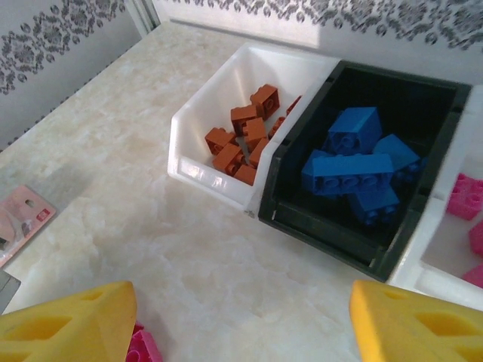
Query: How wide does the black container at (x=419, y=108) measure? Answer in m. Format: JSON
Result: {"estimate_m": 0.120}
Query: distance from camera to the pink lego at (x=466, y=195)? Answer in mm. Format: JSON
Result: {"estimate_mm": 259}
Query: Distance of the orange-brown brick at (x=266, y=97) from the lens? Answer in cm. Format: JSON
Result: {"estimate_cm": 36.6}
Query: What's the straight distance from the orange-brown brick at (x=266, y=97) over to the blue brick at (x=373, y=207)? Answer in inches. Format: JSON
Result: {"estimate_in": 7.4}
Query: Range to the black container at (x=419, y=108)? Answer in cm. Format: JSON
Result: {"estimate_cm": 28.3}
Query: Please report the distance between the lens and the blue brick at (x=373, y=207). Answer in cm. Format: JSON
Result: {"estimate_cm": 25.8}
